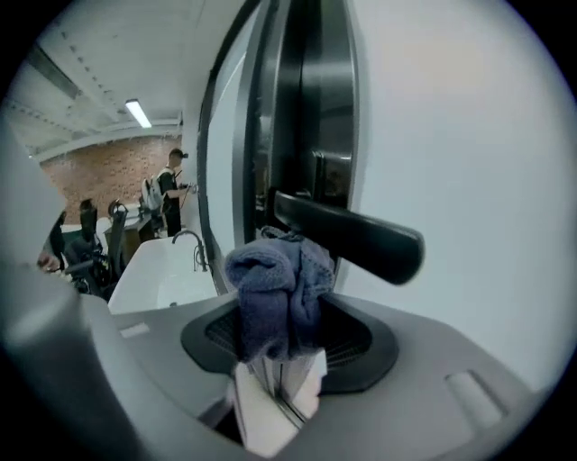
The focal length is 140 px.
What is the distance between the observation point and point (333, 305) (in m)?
0.078

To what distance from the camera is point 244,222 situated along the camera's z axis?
7.79 inches

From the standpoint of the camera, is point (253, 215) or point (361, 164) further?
point (253, 215)

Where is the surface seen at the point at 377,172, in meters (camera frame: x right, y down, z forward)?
(0.080, -0.049, 0.106)

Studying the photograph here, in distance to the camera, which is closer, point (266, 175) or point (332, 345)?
point (332, 345)

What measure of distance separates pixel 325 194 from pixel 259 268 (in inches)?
3.97

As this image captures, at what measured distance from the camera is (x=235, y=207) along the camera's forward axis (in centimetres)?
22.3

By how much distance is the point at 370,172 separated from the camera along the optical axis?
0.360 ft

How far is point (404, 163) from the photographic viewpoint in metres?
0.086

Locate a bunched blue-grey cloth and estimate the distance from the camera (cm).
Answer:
(275,287), 7.7 cm

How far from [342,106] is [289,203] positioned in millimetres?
117

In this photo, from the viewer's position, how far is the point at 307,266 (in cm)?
9.1

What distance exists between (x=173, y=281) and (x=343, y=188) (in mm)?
1658

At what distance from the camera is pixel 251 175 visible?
0.180 metres

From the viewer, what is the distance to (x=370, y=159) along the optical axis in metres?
0.108

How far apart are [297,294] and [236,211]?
0.180 metres

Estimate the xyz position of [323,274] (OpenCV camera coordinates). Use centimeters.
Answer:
(2.5, 3.5, 9.3)
